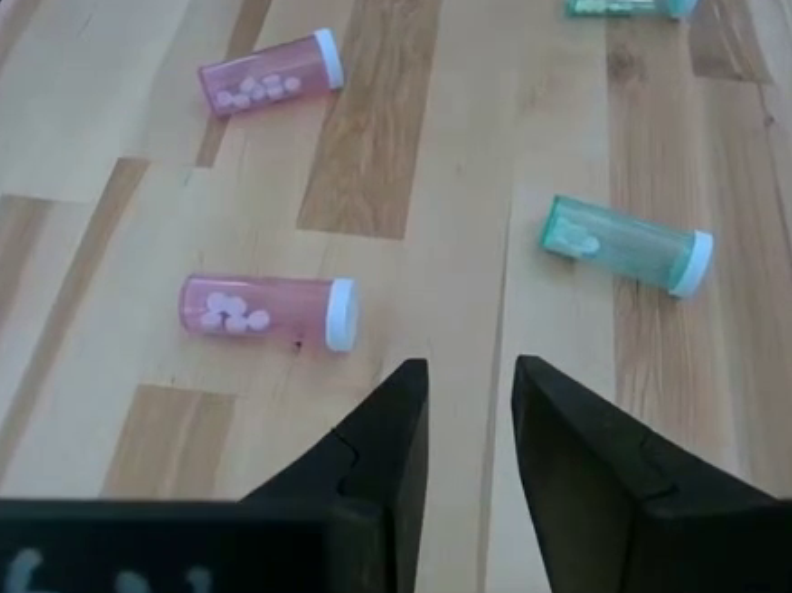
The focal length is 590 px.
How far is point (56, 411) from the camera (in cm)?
21.0
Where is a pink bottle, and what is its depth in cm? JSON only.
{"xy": [290, 71], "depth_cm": 26.8}
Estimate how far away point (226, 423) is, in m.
0.21
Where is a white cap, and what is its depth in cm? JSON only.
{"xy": [342, 315], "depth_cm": 20.9}
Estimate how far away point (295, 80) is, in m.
0.27
